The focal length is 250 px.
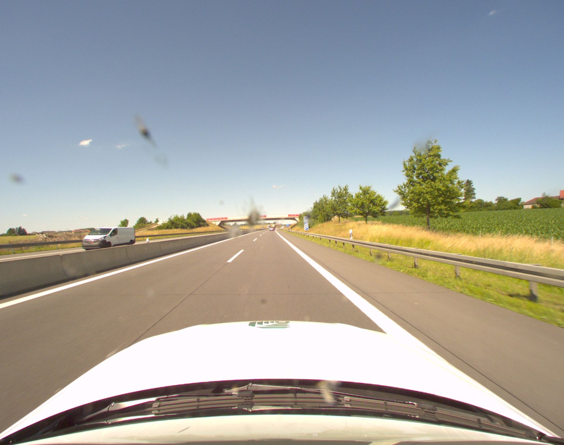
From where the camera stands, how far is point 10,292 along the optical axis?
18.5 ft

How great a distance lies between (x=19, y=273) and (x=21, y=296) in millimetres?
870

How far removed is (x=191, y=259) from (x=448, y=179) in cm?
2049

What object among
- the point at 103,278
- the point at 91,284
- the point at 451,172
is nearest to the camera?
the point at 91,284

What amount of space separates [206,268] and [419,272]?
281 inches

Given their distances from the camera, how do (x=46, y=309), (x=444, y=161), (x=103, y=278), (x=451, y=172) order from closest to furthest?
1. (x=46, y=309)
2. (x=103, y=278)
3. (x=451, y=172)
4. (x=444, y=161)

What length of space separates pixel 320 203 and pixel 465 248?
49.0 m

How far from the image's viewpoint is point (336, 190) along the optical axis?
4951 cm

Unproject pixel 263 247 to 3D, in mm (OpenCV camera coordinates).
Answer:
(-1401, 1847, 18622)

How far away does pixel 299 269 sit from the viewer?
882cm

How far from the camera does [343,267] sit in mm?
9343

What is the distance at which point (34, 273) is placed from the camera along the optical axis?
253 inches

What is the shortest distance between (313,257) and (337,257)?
1.17m

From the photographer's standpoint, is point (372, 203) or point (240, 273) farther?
point (372, 203)

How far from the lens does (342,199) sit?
47991 mm

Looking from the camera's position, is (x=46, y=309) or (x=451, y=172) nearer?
(x=46, y=309)

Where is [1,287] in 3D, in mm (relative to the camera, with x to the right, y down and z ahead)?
(-6609, 1529, 5513)

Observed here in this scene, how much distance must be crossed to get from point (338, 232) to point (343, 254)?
74.1 feet

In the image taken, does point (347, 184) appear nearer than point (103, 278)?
No

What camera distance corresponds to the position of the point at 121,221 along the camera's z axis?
7065 cm

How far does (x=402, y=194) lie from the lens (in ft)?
75.1

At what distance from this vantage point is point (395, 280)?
7.05m

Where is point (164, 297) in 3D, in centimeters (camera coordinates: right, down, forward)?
(-263, 165, 543)
